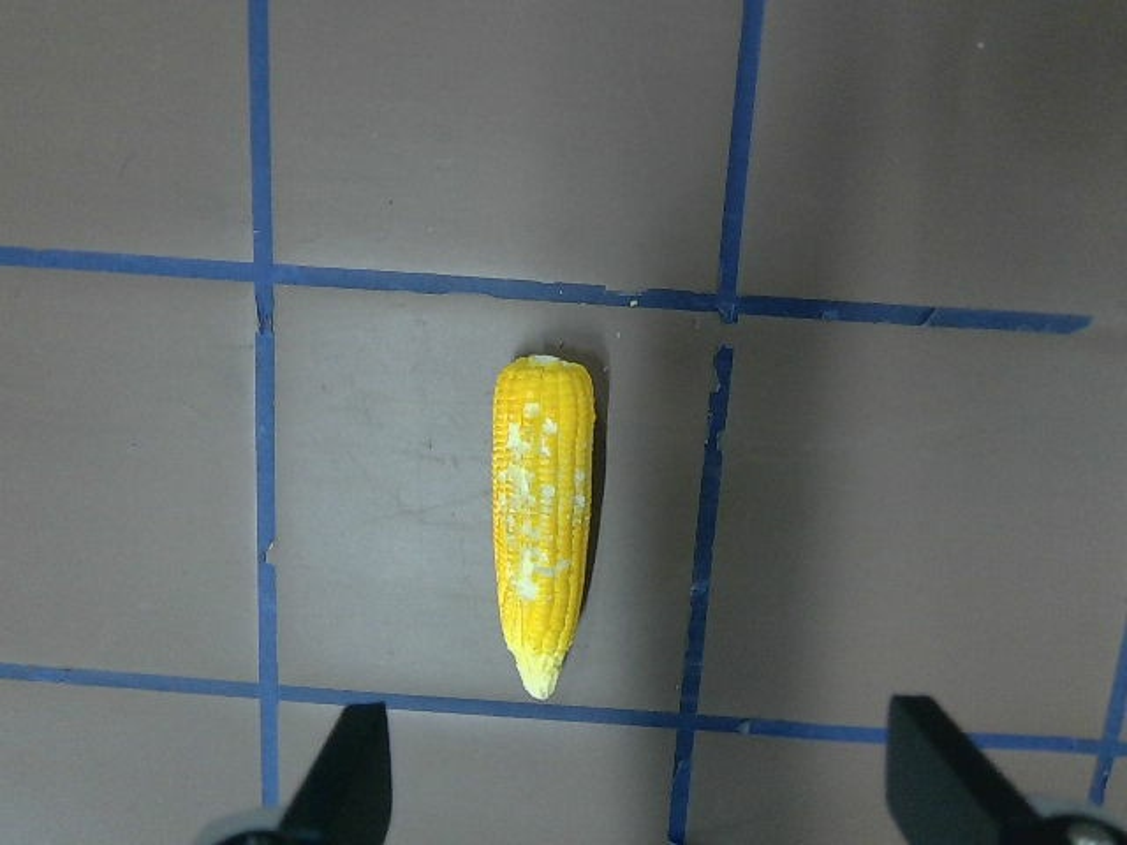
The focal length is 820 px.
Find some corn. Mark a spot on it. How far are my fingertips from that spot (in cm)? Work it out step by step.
Where the fingertips would meet: at (631, 718), depth ≈ 16.0 cm
Corn: at (546, 396), depth ≈ 43.0 cm
Forward = object depth - fingertip depth = 43.0 - 16.0 = 27.0 cm
Right of the fingertips ≈ -2.4 cm
Down from the fingertips ≈ -7.3 cm
Distance = sqrt(forward^2 + right^2 + down^2) = sqrt(27.0^2 + (-2.4)^2 + (-7.3)^2) = 28.1 cm
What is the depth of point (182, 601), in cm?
51.5
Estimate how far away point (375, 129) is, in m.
0.451
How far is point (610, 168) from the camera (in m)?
0.452
